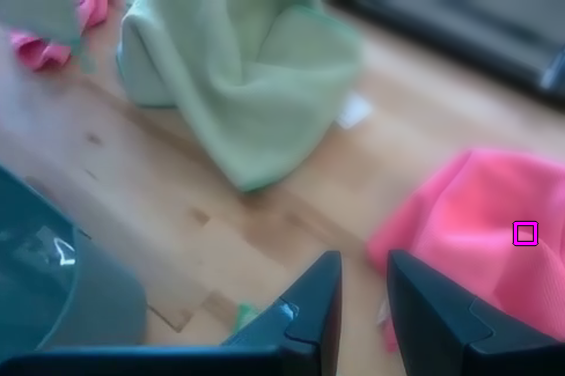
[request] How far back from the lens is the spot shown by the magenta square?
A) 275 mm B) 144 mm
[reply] A) 275 mm
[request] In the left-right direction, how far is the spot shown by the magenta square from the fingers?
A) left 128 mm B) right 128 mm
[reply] B) right 128 mm
